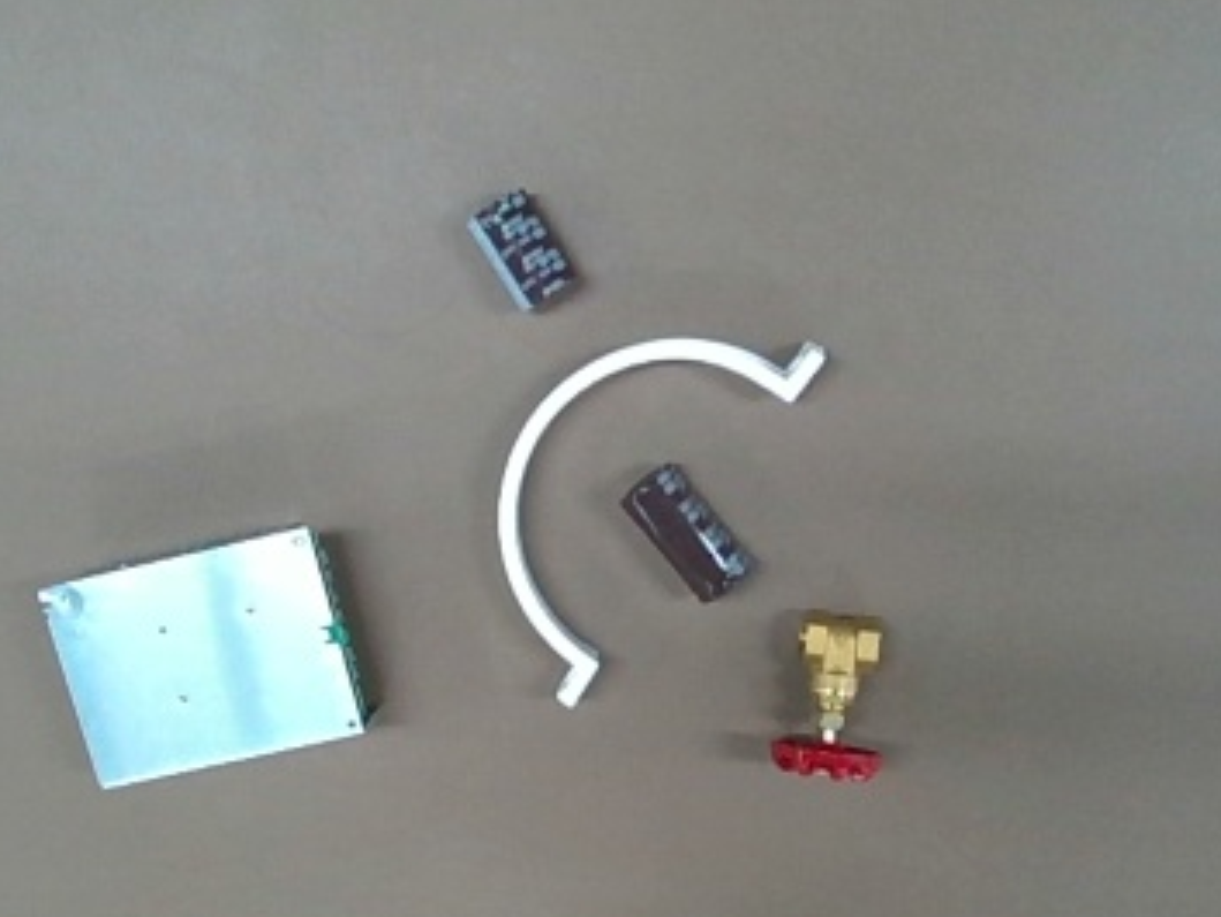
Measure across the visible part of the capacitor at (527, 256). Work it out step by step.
Actual size ≈ 5.2 cm
Edges: (492, 199), (556, 302)
Size in pixels = √((556 - 492)² + (302 - 199)²) = 121 px
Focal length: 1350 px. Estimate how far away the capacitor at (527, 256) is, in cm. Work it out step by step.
Distance = focal length · actual size / size in pixels = 1350 · 5.2 / 121 = 58.0 cm
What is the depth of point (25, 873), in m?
0.67
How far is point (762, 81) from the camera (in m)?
0.59
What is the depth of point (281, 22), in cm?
59.5
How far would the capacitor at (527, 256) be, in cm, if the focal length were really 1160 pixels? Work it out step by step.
Distance = focal length · actual size / size in pixels = 1160 · 5.2 / 121 = 49.9 cm
